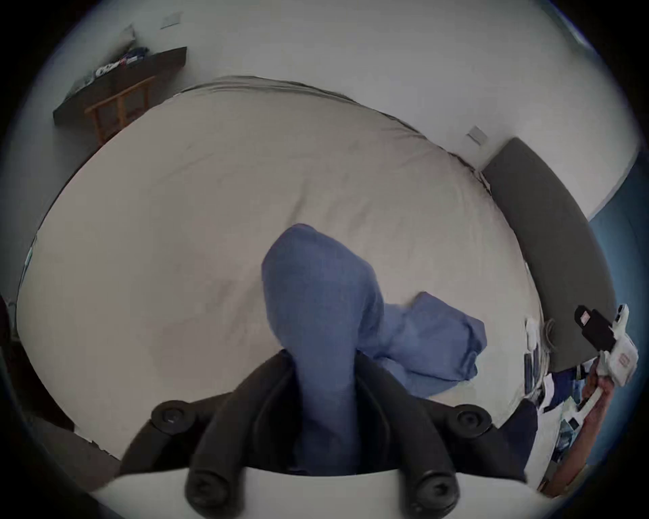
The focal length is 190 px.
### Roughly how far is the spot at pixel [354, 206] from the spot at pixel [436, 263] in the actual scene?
I'd say 0.216 m.

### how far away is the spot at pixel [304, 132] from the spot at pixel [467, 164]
Just about 1.374 m.

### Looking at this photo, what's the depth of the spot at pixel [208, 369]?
That's 0.169 m.

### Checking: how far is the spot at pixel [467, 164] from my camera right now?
About 1.085 m.

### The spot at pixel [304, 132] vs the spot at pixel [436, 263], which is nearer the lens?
The spot at pixel [436, 263].

